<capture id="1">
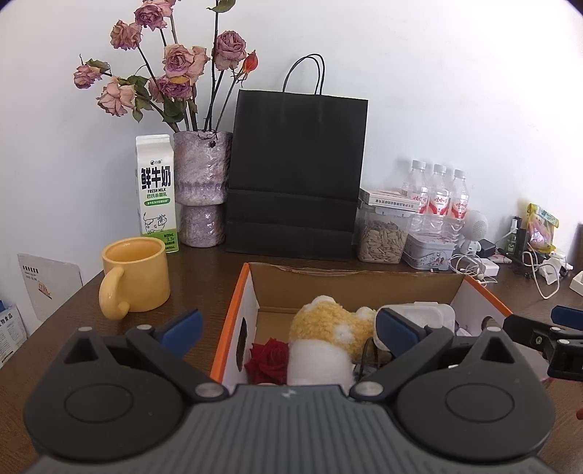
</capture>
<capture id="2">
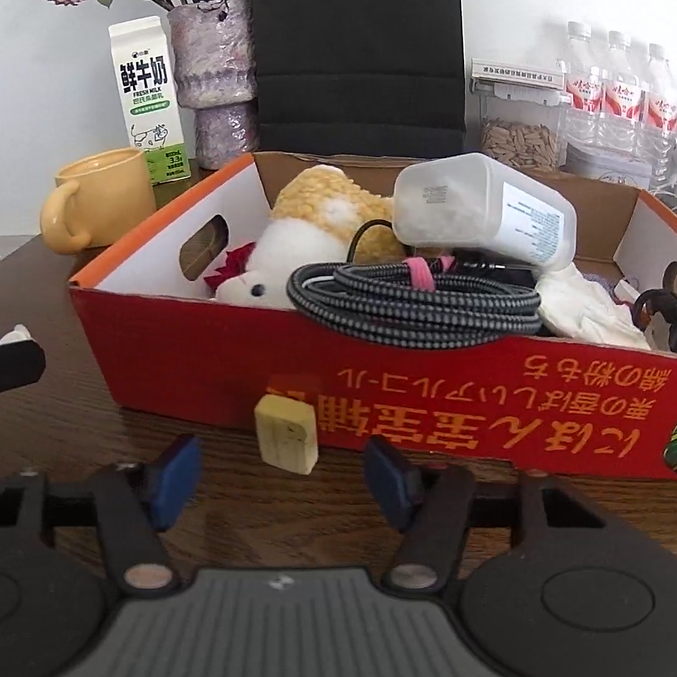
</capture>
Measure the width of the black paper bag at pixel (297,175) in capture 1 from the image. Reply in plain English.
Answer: Maybe 9.9in.
